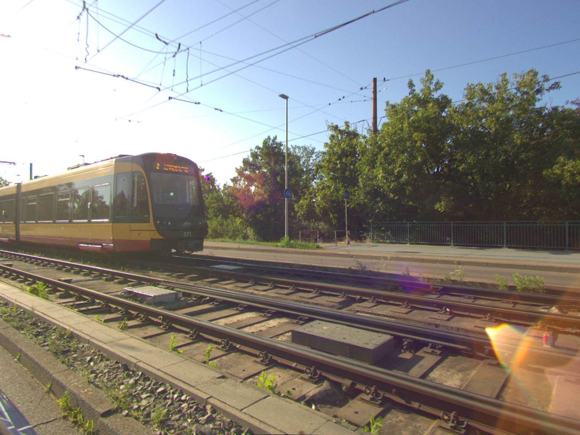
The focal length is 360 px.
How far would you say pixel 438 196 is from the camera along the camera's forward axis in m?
20.1

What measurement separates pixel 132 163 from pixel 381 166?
45.5ft

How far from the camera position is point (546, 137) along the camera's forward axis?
19.5 m

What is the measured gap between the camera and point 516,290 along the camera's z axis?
23.2 feet

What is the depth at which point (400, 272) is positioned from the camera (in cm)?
937

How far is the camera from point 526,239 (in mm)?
18701

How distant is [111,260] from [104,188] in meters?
2.51

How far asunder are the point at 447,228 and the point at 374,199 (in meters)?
4.40

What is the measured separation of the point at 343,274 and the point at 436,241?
44.3ft

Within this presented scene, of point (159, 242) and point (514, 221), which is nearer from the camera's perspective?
point (159, 242)

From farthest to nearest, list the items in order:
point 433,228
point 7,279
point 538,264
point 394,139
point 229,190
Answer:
point 229,190 → point 433,228 → point 394,139 → point 538,264 → point 7,279

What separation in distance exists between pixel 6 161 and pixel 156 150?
20.3 m

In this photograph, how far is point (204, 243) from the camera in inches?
408

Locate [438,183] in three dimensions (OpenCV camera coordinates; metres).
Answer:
(7.90, -1.74, 19.40)

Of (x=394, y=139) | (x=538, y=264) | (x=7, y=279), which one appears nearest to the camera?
(x=7, y=279)

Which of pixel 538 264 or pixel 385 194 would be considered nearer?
pixel 538 264

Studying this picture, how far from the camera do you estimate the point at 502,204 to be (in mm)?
18589

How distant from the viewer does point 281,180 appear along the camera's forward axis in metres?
32.0

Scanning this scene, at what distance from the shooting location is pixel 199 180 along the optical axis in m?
12.6

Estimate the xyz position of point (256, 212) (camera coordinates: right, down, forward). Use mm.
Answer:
(-2817, -407, 30301)

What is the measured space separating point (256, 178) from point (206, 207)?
2053 cm

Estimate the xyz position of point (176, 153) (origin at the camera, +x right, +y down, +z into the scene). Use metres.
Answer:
(-3.48, -1.92, 10.98)

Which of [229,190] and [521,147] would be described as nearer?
[521,147]
